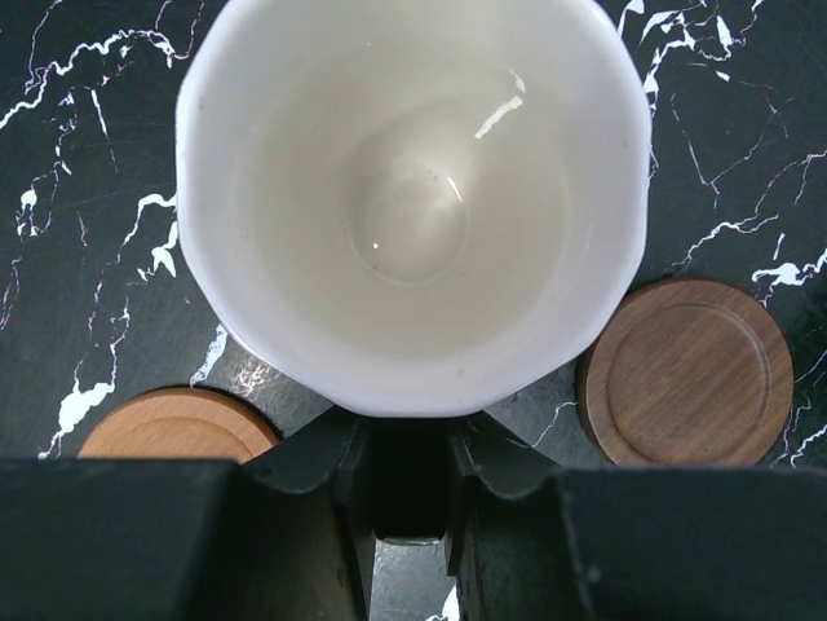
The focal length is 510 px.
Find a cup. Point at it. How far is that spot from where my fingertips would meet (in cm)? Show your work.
Where the fingertips would meet: at (408, 380), depth ≈ 14.9 cm
Cup: at (401, 109), depth ≈ 12.6 cm
Forward = object depth − fingertip depth = 12.6 − 14.9 = -2.3 cm
Right of the fingertips ≈ -0.2 cm
Down from the fingertips ≈ -7.1 cm
Distance = √(forward² + right² + down²) = √((-2.3)² + (-0.2)² + (-7.1)²) = 7.5 cm
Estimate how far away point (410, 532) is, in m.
0.113
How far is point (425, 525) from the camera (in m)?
0.114
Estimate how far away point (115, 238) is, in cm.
20.0
